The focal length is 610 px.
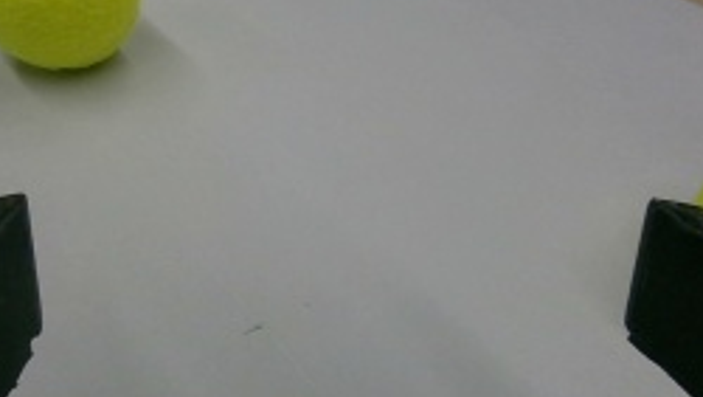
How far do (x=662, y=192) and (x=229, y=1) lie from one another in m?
0.23

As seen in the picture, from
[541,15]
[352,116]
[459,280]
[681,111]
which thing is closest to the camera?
[459,280]

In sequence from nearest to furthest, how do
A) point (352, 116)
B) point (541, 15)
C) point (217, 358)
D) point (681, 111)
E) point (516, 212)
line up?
point (217, 358) → point (516, 212) → point (352, 116) → point (681, 111) → point (541, 15)

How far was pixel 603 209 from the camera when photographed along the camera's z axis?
257 millimetres

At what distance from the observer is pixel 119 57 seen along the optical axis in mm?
264

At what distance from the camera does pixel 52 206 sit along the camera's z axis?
19.9 cm

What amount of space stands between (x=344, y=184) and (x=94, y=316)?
104 millimetres

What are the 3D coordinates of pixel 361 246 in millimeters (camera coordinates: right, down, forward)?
(3, 17, 216)

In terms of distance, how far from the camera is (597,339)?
0.688ft

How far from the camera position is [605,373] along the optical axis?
20.1 centimetres

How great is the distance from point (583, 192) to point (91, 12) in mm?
207

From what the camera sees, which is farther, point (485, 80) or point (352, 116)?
point (485, 80)

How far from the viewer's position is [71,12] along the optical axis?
0.694 ft

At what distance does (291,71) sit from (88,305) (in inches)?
5.86

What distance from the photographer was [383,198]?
0.24 meters

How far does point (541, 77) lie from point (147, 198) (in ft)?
0.69

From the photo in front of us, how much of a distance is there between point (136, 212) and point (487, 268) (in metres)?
0.12

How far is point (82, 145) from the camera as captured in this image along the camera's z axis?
22.3 cm

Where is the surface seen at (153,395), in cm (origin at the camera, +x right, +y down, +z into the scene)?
(-5.4, 5.4, 16.3)

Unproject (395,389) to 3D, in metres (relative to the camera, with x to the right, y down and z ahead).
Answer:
(0.012, 0.055, 0.181)

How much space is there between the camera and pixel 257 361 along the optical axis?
6.96 inches

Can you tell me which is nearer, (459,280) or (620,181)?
(459,280)

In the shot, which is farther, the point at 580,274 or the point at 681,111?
the point at 681,111
